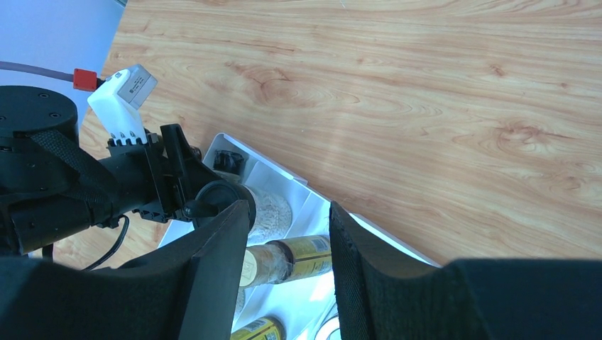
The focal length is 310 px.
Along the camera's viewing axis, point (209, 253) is 3.5 inches out.
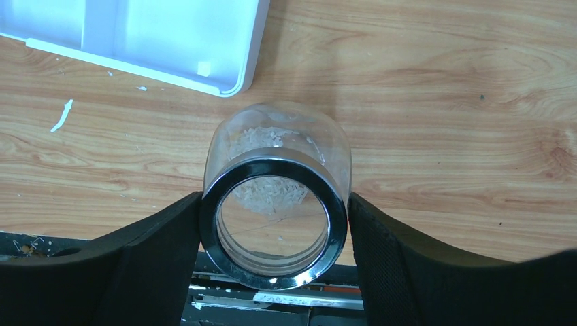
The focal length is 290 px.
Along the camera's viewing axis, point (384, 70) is 8.3 inches out.
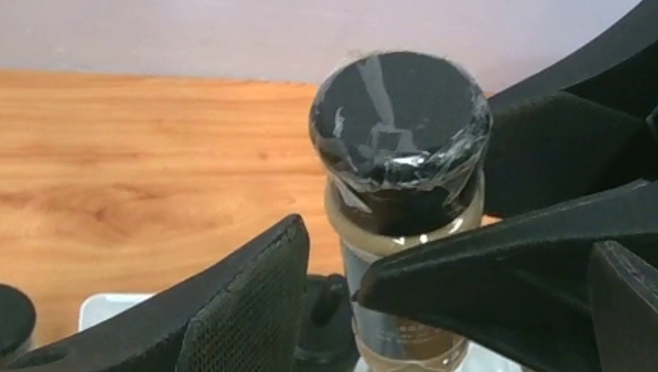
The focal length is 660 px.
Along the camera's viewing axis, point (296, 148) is 24.4 inches out.
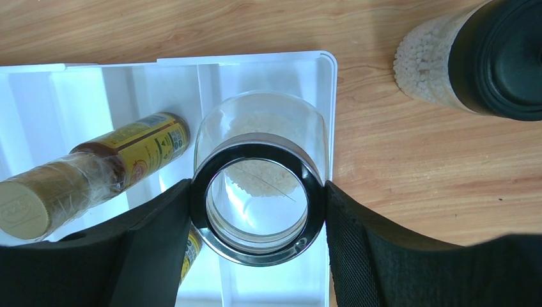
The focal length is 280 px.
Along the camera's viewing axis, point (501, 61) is 5.0 inches out.
